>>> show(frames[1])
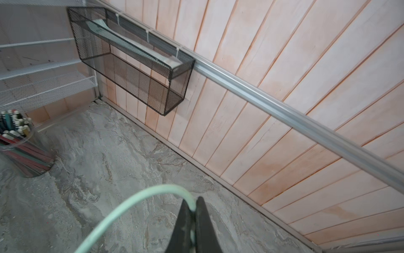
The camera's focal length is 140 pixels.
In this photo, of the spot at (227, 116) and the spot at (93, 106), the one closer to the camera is the spot at (227, 116).
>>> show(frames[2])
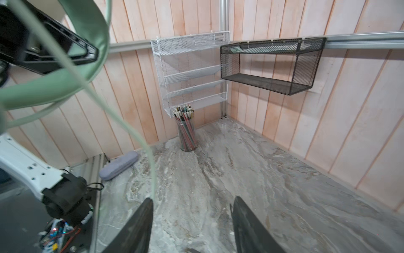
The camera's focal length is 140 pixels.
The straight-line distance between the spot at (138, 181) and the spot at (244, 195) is 38.0 cm.
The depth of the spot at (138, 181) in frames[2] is 54.0 cm.
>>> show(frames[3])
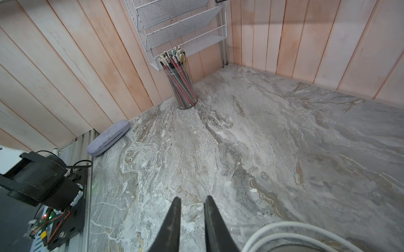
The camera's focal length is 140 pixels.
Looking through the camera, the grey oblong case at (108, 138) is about 48.6 cm away.
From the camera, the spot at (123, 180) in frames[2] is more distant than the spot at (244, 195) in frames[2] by 11.6 cm.
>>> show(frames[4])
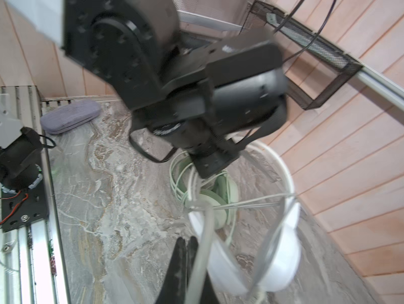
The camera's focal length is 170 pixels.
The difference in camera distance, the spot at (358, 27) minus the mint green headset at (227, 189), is 7.0 cm.
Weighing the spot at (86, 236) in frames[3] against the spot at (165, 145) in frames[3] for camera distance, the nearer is the spot at (86, 236) in frames[3].
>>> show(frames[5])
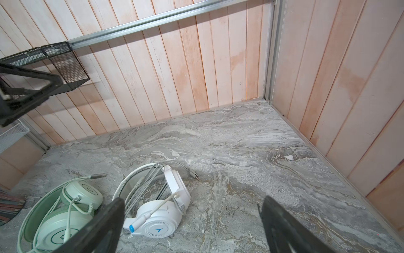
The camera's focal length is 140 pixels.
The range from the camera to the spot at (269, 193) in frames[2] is 44.2 cm.
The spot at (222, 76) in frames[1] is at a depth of 37.5 cm.
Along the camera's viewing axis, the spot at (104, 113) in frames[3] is 62.7 cm out.
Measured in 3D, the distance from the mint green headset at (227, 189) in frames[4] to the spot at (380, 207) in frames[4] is 47.1 cm.
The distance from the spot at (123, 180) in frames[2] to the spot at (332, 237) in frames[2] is 64.5 cm.
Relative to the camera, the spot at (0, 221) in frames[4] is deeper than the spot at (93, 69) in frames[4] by 17.2 cm.
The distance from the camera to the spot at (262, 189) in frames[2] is 45.4 cm.
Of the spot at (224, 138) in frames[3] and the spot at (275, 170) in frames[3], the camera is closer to the spot at (275, 170) in frames[3].
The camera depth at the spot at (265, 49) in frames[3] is 57.3 cm.
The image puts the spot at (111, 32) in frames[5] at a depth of 49.7 cm.
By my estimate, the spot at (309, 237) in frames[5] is 6.0 cm from the camera.
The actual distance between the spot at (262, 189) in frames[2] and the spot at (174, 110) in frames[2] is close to 42.0 cm.
